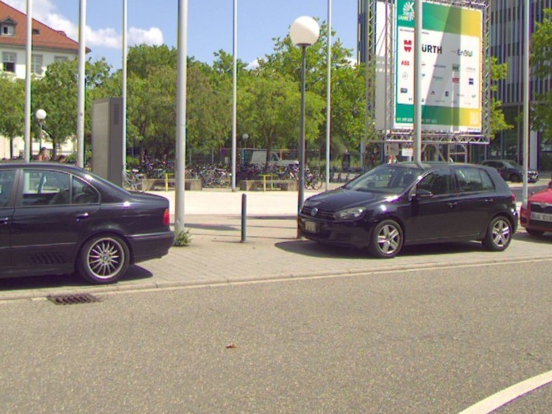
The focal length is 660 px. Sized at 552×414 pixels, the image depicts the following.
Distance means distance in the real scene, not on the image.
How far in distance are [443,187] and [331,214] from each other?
2297 millimetres

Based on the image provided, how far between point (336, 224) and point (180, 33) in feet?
13.0

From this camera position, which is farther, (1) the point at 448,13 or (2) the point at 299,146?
(1) the point at 448,13

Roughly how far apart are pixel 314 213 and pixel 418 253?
173 centimetres

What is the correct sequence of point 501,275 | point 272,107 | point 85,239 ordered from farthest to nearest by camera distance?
point 272,107 > point 501,275 > point 85,239

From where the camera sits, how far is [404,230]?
11.2 m

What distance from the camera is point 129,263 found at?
29.5ft

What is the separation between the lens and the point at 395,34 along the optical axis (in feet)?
52.2

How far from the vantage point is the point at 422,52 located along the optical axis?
54.0ft

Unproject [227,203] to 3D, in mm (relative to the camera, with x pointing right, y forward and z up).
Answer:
(-1447, 19229, 81)

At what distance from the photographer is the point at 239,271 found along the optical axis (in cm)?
879

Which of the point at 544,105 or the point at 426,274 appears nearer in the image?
the point at 426,274

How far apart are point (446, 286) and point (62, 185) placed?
16.5ft

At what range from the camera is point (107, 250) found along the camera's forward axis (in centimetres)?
791

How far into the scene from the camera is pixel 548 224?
1397 cm

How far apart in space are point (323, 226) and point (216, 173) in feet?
75.0

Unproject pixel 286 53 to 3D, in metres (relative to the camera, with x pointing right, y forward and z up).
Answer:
(0.75, 52.04, 11.59)

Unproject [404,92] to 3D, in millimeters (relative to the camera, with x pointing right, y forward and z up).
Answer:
(2968, 16148, 2625)

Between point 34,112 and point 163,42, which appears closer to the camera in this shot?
point 34,112

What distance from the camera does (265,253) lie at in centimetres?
1037

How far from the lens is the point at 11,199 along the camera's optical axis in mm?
7146

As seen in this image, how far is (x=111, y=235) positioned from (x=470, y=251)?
6336 mm

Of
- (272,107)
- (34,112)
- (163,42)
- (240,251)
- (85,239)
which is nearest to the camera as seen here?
(85,239)
